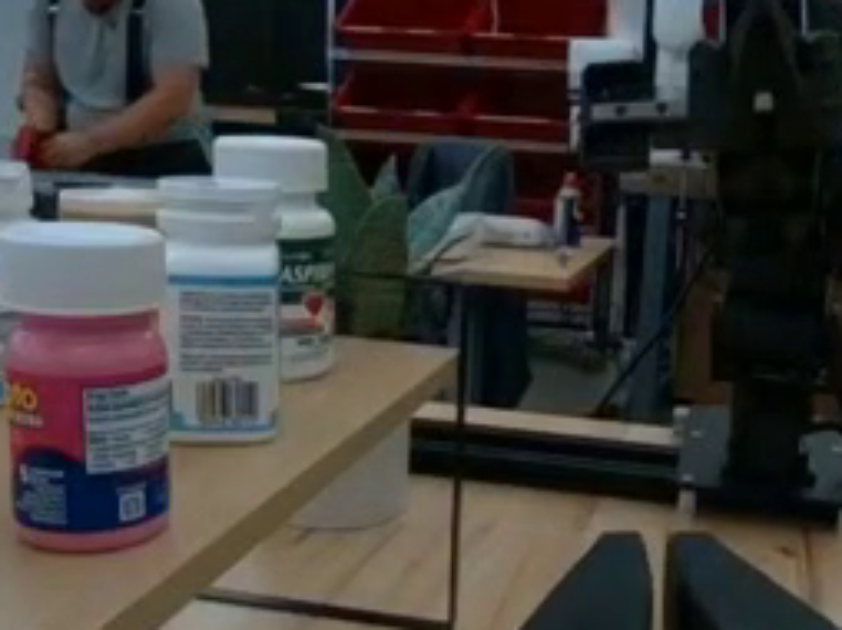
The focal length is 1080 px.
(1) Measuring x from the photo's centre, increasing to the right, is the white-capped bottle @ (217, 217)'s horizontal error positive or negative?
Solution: negative
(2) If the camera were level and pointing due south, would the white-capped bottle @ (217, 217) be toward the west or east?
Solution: east
